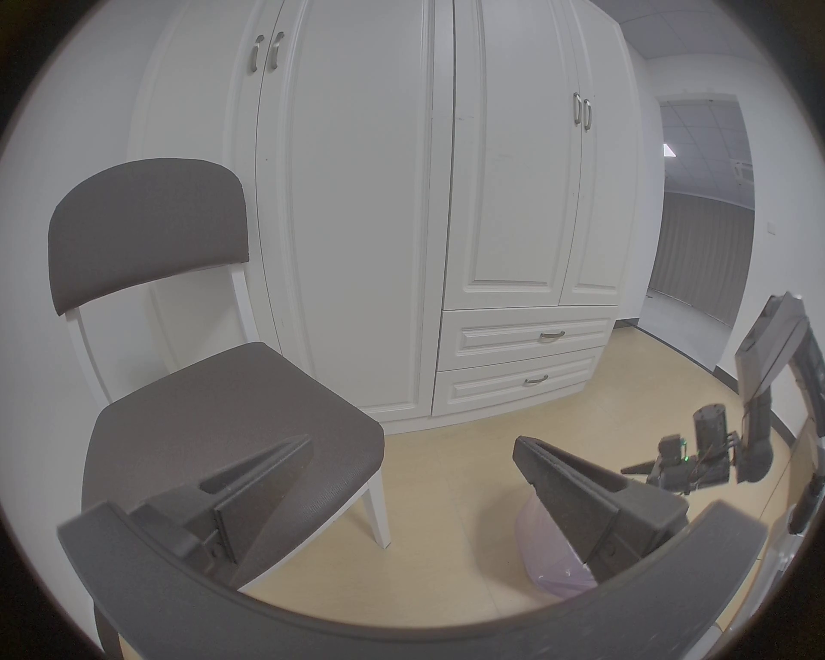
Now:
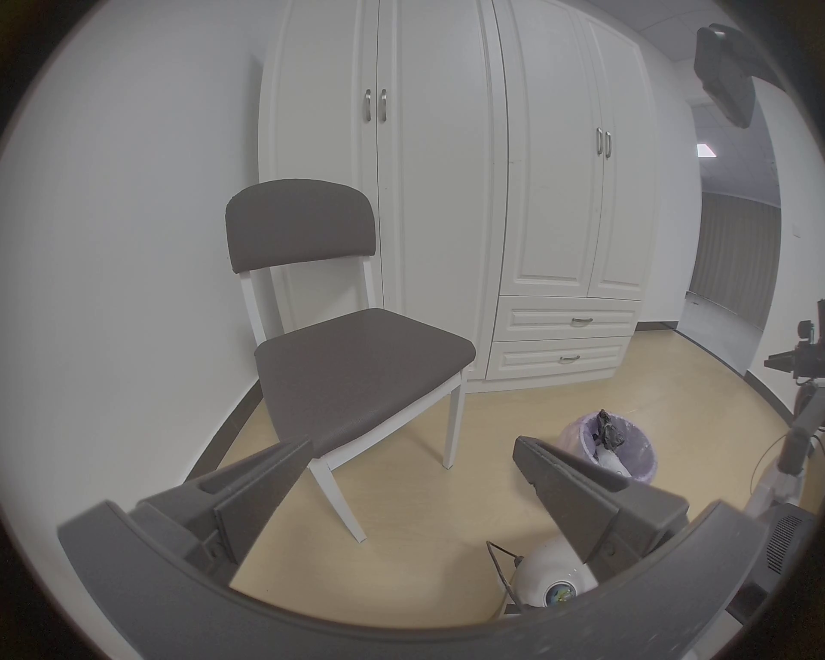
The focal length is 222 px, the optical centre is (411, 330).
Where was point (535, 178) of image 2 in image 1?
[493, 143]
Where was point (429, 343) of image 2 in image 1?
[297, 432]
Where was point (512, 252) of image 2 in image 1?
[461, 249]
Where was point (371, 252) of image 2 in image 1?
[243, 257]
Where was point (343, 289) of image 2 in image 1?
[222, 312]
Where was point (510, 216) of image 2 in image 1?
[457, 195]
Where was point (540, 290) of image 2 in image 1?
[500, 300]
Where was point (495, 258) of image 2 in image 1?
[435, 258]
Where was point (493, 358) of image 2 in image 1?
[439, 391]
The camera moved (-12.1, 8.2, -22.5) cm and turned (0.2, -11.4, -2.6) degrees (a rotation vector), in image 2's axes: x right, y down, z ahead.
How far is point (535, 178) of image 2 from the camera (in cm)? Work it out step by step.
Match in image 1: (493, 143)
Lens distortion: too large to triangulate
Estimated depth ≈ 57.0 cm
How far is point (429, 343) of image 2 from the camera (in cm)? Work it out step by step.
Match in image 1: (297, 432)
Lens distortion: too large to triangulate
Estimated depth ≈ 46.0 cm
